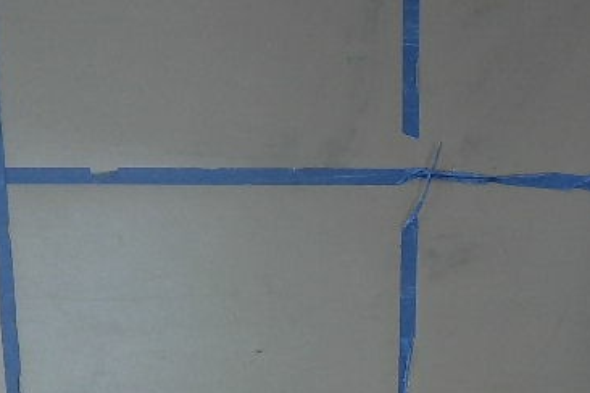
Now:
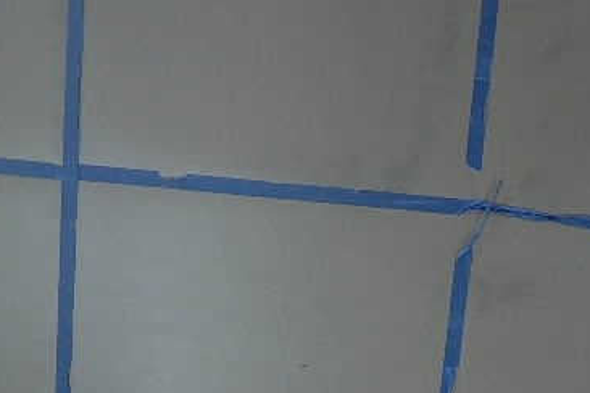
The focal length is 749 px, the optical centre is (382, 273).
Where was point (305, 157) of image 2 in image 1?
[238, 139]
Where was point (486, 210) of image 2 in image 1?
[427, 177]
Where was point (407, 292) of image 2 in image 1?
[355, 267]
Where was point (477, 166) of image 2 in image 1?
[415, 134]
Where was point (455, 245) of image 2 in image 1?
[400, 216]
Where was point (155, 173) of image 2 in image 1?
[85, 170]
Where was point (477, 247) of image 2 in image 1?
[422, 215]
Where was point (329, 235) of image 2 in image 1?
[271, 218]
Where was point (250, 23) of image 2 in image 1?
[168, 6]
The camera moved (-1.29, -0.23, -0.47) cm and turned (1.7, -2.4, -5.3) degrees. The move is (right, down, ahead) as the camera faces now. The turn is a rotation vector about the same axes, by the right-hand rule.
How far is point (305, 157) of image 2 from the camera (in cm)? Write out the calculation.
In image 1: (238, 139)
Lens distortion: small
Corrected for the turn = (238, 139) rotated by (-1.7, 2.4, 5.3) degrees = (283, 152)
Parallax in x = 283 - 305 = -22 px
Pixels from centre = 283 - 382 = -99 px
Depth = (focal length * move right - pixels from centre * move ahead) / parallax = (749 * (-1.29) - (-99) * (-0.47)) / (-22) = (-966.21 - 46.53) / (-22) = -1012.74 / (-22) = 46.0 cm
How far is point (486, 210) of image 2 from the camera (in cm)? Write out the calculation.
In image 1: (427, 177)
Lens distortion: small
Corrected for the turn = (427, 177) rotated by (-1.7, 2.4, 5.3) degrees = (466, 205)
Parallax in x = 466 - 486 = -20 px
Pixels from centre = 466 - 382 = 84 px
Depth = (focal length * move right - pixels from centre * move ahead) / parallax = (749 * (-1.29) - 84 * (-0.47)) / (-20) = (-966.21 - (-39.48)) / (-20) = -926.73 / (-20) = 46.3 cm
